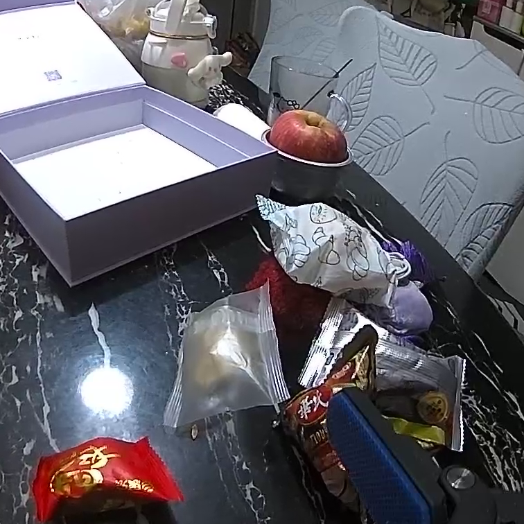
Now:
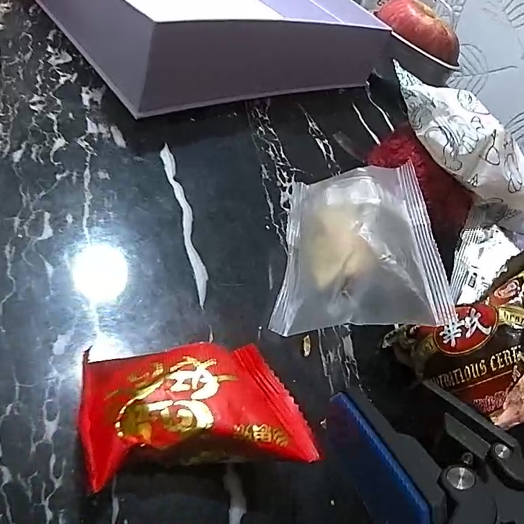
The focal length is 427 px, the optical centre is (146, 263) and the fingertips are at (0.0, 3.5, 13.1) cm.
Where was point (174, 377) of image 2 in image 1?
[81, 457]
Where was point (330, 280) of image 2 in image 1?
[201, 385]
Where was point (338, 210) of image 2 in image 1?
[202, 335]
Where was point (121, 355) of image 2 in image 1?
[60, 451]
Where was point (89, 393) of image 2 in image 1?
[41, 473]
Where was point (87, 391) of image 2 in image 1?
[39, 472]
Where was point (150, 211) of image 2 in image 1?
[81, 357]
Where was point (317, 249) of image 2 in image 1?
[194, 364]
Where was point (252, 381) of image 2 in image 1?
[133, 457]
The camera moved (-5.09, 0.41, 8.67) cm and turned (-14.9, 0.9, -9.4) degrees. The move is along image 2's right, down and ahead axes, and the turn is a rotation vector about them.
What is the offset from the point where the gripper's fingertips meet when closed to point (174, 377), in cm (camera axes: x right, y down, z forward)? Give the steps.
In image 1: (81, 457)
Lens distortion: too large to triangulate
Depth by eye ≈ 11.1 cm
Right of the camera = (x - centre x) * depth / focal length = (174 - 146) * 11.1 / 427 = 0.7 cm
Down from the camera = (y - centre y) * depth / focal length = (377 - 263) * 11.1 / 427 = 3.0 cm
From the fingertips = (right, down, depth) - fingertips = (0.7, 3.0, 11.1) - (0.0, 3.5, 13.1) = (0.7, -0.5, -2.0) cm
Between the fingers? yes
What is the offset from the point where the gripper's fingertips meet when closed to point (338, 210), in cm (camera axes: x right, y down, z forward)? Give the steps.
In image 1: (202, 335)
Lens distortion: too large to triangulate
Depth by eye ≈ 15.6 cm
Right of the camera ≈ 7.6 cm
Down from the camera ≈ -2.1 cm
From the fingertips = (right, down, depth) - fingertips = (7.6, -2.1, 15.6) - (0.0, 3.5, 13.1) = (7.6, -5.6, 2.5) cm
Between the fingers? no
